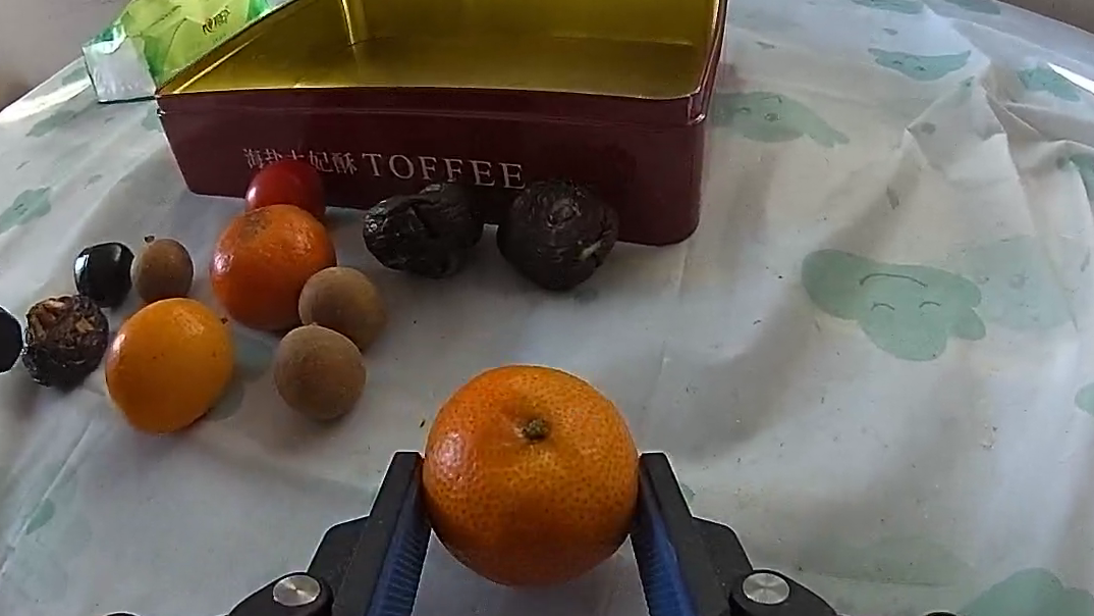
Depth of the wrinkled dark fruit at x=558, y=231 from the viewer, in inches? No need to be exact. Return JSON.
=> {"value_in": 7}
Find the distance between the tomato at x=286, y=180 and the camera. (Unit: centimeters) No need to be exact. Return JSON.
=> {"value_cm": 21}
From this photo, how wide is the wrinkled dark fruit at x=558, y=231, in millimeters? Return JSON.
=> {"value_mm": 33}
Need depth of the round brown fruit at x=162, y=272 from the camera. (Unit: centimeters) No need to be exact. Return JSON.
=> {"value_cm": 19}
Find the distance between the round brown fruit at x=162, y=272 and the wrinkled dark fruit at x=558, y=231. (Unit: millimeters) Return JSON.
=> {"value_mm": 138}
